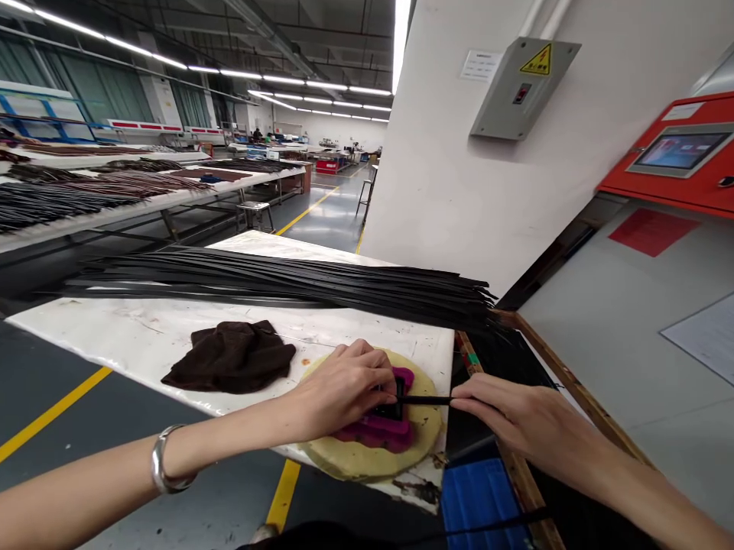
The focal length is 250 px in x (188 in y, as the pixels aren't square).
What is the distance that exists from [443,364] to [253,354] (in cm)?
32.6

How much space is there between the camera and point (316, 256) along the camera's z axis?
29.81 inches

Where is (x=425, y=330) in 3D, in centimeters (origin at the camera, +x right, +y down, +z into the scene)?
(12.3, 15.4, 52.8)

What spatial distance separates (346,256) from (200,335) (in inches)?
18.61

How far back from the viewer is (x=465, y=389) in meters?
0.25

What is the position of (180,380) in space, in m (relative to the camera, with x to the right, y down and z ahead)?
(-0.264, 0.199, 0.334)

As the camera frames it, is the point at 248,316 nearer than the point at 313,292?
Yes

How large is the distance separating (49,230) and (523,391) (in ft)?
7.13

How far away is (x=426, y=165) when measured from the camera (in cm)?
89.0

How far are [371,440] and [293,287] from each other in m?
0.39

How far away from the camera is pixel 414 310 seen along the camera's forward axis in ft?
1.82

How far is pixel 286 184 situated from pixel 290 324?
16.064 feet

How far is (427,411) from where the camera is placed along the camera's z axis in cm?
32.0

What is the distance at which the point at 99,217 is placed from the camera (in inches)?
57.71

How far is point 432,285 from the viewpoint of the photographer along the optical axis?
2.053 ft

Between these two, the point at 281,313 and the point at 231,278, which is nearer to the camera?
the point at 281,313

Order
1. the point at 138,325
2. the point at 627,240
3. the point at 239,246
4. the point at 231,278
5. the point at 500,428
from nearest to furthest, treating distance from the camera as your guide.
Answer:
the point at 500,428
the point at 138,325
the point at 231,278
the point at 239,246
the point at 627,240

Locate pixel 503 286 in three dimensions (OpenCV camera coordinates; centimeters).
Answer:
(71.2, 7.7, 133.4)

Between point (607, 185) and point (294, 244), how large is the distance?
1.10 m

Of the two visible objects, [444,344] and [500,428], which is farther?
[444,344]

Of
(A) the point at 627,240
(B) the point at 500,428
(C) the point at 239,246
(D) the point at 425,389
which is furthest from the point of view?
(A) the point at 627,240

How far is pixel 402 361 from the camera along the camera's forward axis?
0.38 meters

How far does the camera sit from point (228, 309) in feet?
1.61
